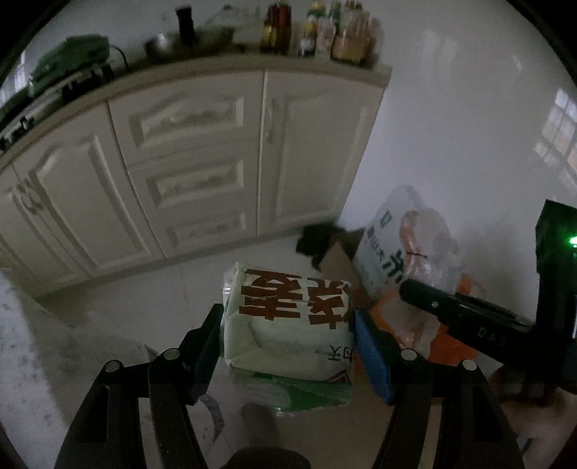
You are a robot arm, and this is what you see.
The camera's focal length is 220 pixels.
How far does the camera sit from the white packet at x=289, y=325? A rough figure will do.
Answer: 0.10 m
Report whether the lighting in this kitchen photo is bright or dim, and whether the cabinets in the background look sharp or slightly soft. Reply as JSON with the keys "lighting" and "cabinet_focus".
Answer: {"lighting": "dim", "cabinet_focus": "slightly soft"}
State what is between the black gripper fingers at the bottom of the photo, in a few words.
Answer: a white package with brown characters
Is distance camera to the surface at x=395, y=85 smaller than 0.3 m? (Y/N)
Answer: N
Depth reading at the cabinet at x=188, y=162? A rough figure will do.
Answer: 0.55 m
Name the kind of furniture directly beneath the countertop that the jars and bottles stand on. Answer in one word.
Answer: cabinets
